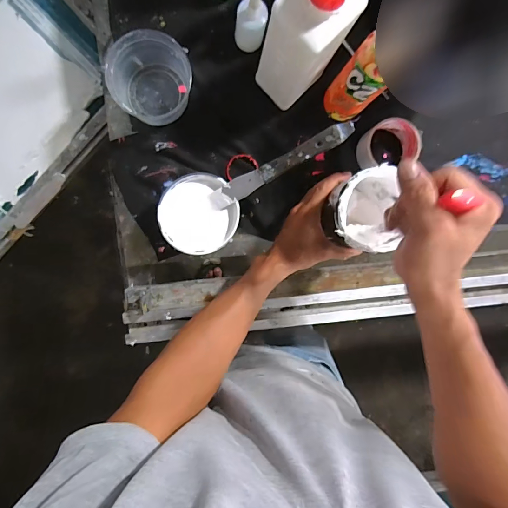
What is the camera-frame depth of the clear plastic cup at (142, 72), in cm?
50.0
